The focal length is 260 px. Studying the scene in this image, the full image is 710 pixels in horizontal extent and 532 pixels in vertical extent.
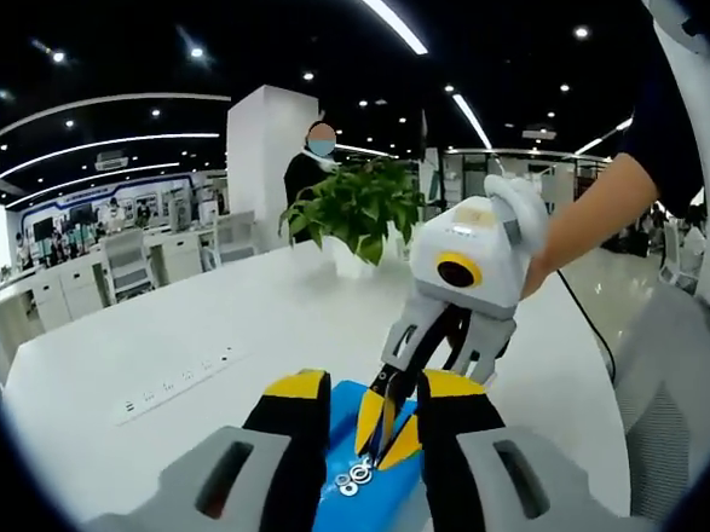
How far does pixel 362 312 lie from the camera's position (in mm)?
527

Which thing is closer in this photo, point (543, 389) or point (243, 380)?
point (543, 389)

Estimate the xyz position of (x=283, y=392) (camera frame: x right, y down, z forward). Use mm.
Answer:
(-27, 47, 84)

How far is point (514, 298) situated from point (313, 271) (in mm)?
735

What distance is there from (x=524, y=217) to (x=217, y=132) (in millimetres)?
5504

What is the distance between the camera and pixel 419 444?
12.3cm

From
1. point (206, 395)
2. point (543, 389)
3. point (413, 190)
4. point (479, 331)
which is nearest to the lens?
point (479, 331)

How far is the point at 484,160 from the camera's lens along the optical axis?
4.632m

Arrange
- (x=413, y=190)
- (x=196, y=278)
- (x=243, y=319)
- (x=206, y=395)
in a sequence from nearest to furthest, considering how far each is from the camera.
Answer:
(x=206, y=395) → (x=243, y=319) → (x=413, y=190) → (x=196, y=278)

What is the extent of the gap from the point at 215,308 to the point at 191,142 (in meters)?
5.296

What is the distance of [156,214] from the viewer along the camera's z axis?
13.648 feet

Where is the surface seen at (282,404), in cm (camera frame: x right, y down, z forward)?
(-2.5, 4.8, 7.6)

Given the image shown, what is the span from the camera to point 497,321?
146 mm

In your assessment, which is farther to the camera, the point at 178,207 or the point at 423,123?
the point at 178,207

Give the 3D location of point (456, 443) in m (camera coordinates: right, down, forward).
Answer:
(0.029, 0.053, 0.058)

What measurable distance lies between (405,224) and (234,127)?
3665mm

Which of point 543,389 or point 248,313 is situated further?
point 248,313

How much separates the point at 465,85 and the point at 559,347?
4.331 metres

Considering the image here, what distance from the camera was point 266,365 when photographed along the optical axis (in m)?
0.365

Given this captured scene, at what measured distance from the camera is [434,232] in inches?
5.24

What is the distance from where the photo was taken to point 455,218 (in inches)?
5.17

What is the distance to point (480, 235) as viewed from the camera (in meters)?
0.118

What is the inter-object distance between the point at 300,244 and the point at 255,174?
2.223m
